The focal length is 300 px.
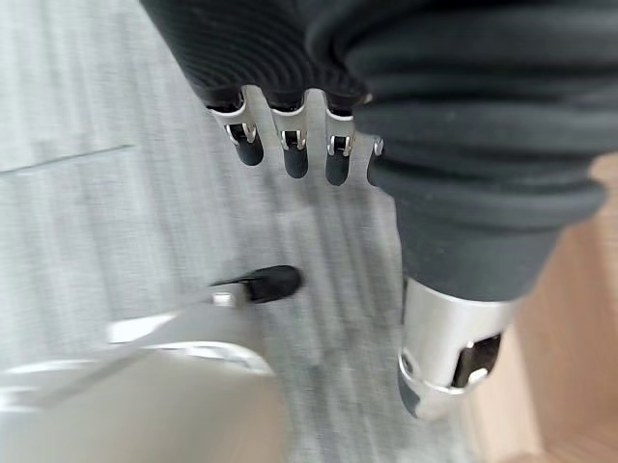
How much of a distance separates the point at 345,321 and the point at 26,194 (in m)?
0.682

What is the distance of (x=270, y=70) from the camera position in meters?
0.078

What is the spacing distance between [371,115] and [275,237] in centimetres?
57.1

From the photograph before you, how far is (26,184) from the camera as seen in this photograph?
599mm

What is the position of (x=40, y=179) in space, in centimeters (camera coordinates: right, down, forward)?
(-54.7, -13.7, 60.1)

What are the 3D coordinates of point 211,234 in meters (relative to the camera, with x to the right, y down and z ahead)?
(-0.213, -0.029, 0.620)

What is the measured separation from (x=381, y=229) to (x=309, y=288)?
0.196m

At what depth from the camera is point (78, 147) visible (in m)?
0.610

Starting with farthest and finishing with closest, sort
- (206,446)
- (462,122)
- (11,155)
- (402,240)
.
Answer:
(11,155) > (206,446) > (402,240) > (462,122)

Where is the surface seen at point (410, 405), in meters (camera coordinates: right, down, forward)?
(0.029, 0.049, 0.094)

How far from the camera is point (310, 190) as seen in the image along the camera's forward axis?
63.0 cm

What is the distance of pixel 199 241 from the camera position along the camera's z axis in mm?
618

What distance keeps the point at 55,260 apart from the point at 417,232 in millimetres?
754

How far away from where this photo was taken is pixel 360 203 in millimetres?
634

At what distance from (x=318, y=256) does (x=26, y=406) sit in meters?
0.512

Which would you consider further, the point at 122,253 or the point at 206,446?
the point at 122,253

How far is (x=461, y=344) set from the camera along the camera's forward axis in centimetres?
7.1

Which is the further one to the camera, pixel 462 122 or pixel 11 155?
pixel 11 155

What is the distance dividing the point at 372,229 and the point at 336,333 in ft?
0.747

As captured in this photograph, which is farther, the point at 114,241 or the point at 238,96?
the point at 114,241

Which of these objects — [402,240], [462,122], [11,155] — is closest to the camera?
[462,122]

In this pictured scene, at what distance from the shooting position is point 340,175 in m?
0.204

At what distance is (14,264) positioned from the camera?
590mm
